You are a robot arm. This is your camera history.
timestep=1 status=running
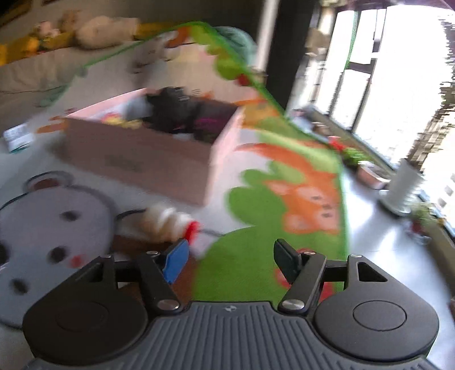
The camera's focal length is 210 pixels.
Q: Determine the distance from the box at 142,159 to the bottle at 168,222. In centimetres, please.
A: About 8 cm.
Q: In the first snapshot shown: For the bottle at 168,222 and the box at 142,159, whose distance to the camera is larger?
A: The box.
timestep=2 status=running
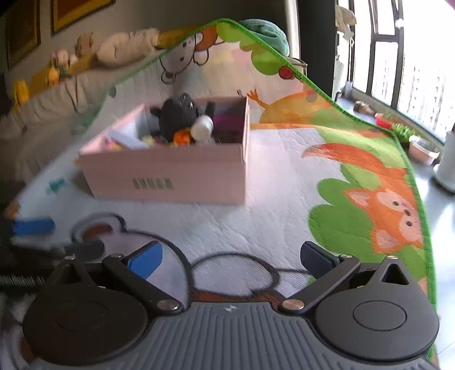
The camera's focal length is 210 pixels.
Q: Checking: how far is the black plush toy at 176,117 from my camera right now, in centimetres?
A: About 29 cm.
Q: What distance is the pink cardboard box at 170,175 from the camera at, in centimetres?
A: About 21 cm.
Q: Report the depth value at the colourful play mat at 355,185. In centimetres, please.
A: About 24 cm.
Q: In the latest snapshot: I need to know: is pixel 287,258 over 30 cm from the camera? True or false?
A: False.
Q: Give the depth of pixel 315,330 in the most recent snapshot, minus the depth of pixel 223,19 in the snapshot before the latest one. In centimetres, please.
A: -98 cm.
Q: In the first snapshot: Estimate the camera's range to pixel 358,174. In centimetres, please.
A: About 181 cm.
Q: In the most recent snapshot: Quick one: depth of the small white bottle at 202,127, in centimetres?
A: About 26 cm.
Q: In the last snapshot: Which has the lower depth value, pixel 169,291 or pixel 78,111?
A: Pixel 169,291.
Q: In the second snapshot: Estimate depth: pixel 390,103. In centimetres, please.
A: About 202 cm.
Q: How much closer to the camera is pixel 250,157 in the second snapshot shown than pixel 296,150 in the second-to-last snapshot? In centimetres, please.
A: 11 cm.
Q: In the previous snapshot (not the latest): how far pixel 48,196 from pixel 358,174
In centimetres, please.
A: About 220 cm.
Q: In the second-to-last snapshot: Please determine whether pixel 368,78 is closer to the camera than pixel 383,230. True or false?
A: False.
